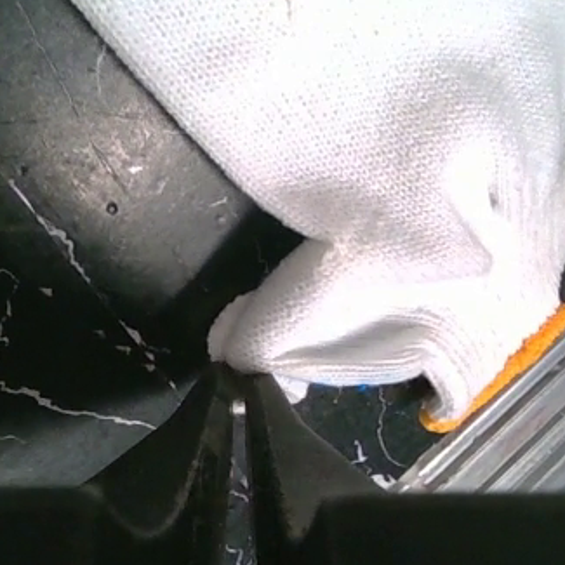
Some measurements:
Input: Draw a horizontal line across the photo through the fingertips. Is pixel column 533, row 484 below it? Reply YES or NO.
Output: YES.
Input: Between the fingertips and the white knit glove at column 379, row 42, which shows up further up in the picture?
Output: The white knit glove at column 379, row 42 is further up in the picture.
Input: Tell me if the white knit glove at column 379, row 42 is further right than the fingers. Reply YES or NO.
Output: YES
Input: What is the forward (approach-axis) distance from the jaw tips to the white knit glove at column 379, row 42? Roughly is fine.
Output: Close to 5 cm.
